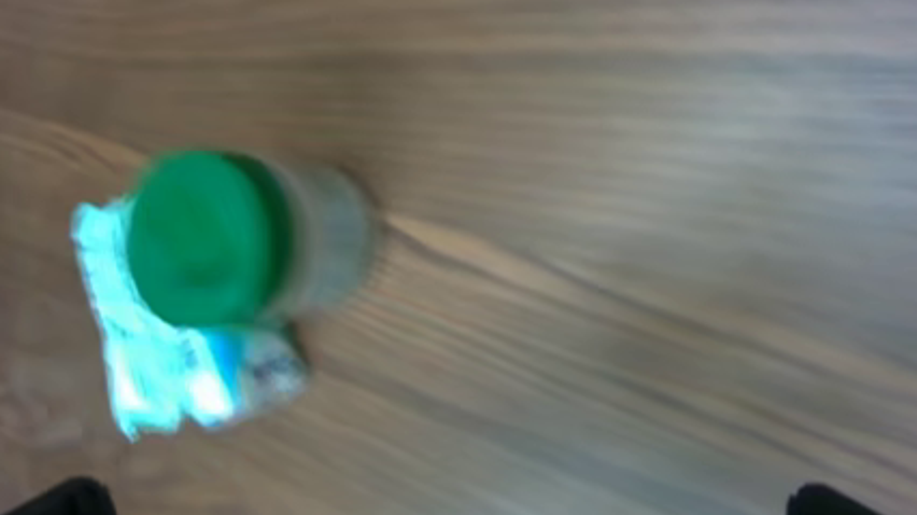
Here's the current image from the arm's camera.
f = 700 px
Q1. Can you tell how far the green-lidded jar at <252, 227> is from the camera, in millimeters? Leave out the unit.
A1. 237

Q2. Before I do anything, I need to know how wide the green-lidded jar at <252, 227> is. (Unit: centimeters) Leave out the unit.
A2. 5.9

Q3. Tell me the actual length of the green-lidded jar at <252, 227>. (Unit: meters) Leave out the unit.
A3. 0.099

